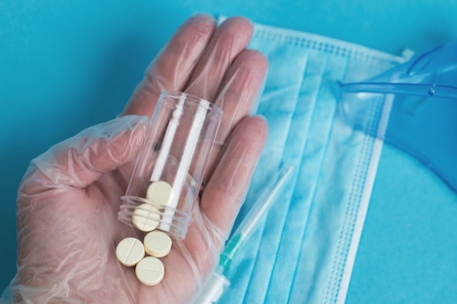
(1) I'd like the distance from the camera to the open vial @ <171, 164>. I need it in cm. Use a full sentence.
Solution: The distance between the lens and the open vial @ <171, 164> is 40 cm.
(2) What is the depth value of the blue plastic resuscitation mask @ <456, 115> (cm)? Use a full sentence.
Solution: The blue plastic resuscitation mask @ <456, 115> sits 45 cm from the camera.
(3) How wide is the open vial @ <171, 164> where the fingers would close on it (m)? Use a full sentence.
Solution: A grasp on the open vial @ <171, 164> requires a jaw opening of about 0.03 m.
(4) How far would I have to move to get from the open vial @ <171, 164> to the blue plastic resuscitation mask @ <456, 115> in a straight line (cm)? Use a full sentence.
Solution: The open vial @ <171, 164> and the blue plastic resuscitation mask @ <456, 115> are 14 cm apart.
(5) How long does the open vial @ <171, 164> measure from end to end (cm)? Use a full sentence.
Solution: End to end, the open vial @ <171, 164> spans about 6 cm.
